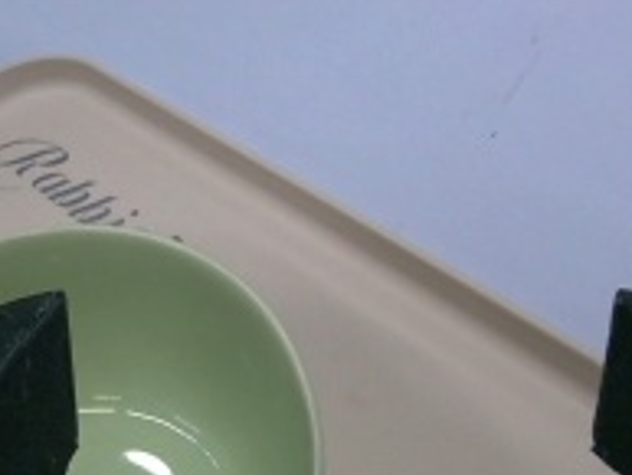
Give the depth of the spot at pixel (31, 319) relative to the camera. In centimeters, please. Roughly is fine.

9 cm.

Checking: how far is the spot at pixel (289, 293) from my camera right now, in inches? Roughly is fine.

9 in.

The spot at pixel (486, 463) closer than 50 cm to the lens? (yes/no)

Yes.

